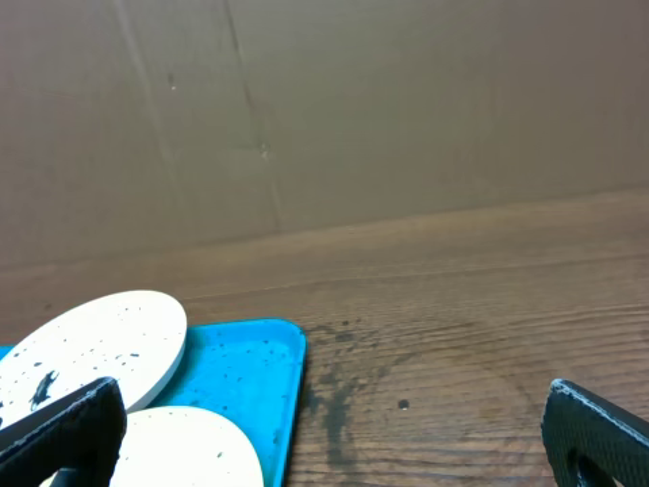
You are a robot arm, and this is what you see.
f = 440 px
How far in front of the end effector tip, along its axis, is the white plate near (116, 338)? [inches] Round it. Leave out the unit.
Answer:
11
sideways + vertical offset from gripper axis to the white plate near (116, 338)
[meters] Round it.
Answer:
left 0.22, then down 0.20
